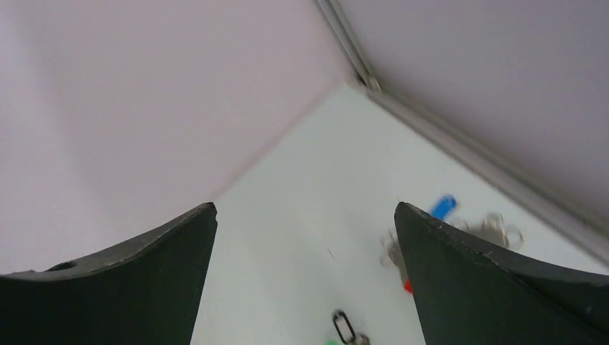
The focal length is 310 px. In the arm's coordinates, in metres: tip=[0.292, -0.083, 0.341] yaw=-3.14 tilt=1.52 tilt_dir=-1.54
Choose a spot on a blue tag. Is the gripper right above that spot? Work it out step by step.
Blue tag: at (442, 206)
Spot straight below the gripper: (453, 323)
Error right in the image ≈ 0.025 m (measured in the arm's xy plane; from this camera angle, the point appears left of the landing spot)
Error up in the image ≈ 0.157 m
Image right, in the arm's axes = (cos(yaw), sin(yaw)) = (cos(-3.14), sin(-3.14)) = (-1.000, -0.002)
Image up, in the arm's axes = (-sin(yaw), cos(yaw)) = (0.002, -1.000)
Move = error right × image right + error up × image up = 0.025 × (-1.000, -0.002) + 0.157 × (0.002, -1.000) = (-0.025, -0.157) m
Target = tip + move = (0.292, -0.083) + (-0.025, -0.157) = (0.267, -0.240) m
Length of the move = √((-0.025)² + (-0.157)²) = 0.159 m
Lined up (within 0.02 m)? 0.159 ≥ 0.02, so no
